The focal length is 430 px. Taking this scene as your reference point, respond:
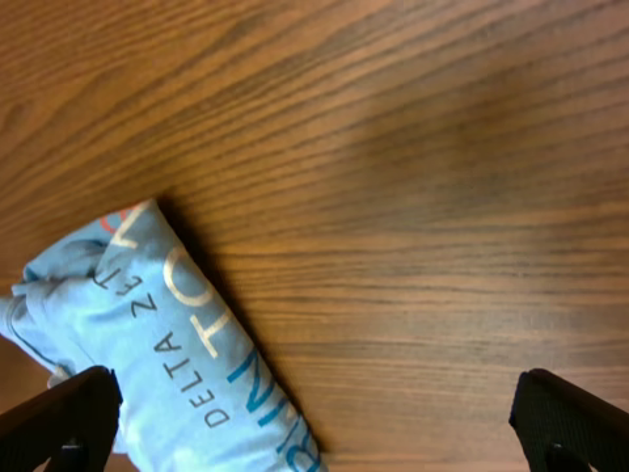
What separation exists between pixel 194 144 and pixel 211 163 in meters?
0.01

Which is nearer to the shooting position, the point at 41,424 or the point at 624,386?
the point at 41,424

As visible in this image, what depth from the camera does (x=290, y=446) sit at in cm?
29.7

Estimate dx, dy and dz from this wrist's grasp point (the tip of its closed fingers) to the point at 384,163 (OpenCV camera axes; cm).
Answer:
(3.5, -7.1, 12.0)

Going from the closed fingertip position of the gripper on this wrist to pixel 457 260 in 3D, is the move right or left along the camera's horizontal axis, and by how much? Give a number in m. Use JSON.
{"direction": "right", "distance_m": 0.075}

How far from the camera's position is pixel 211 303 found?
27.2 cm

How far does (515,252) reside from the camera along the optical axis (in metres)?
0.21

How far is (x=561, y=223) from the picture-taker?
7.77 inches

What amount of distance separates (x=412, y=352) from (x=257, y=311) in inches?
4.03

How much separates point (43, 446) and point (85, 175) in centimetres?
25.6

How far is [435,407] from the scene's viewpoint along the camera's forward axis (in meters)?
0.27

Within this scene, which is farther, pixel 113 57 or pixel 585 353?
pixel 113 57

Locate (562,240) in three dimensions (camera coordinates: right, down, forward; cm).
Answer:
(11.8, 0.2, 20.0)

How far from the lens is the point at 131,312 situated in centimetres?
26.5

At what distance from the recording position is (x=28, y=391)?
1.423ft

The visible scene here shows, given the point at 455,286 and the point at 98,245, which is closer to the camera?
the point at 455,286

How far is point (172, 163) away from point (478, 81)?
0.582 feet

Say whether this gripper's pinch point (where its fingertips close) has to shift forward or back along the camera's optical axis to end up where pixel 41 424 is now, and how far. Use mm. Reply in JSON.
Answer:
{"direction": "back", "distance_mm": 25}

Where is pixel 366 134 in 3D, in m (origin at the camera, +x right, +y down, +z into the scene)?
(0.026, -0.051, 0.213)

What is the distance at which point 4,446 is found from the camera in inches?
2.45

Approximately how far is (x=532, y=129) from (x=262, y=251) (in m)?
0.16

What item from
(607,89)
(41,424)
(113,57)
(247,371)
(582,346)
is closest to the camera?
(41,424)

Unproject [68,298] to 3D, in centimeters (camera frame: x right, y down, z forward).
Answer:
(-15.6, 4.0, 26.9)

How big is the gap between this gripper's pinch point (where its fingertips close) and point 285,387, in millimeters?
221

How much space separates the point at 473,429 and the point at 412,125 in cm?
18.9

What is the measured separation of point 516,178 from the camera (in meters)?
0.20

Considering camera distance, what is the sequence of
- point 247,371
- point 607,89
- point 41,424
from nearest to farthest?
1. point 41,424
2. point 607,89
3. point 247,371
